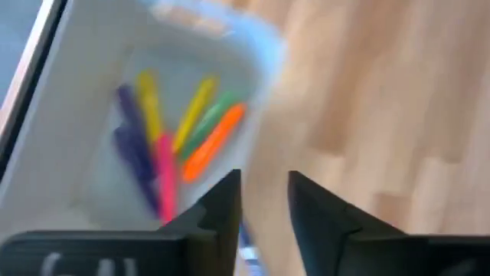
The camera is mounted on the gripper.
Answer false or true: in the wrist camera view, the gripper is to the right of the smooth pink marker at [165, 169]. true
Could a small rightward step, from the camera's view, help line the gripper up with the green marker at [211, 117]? no
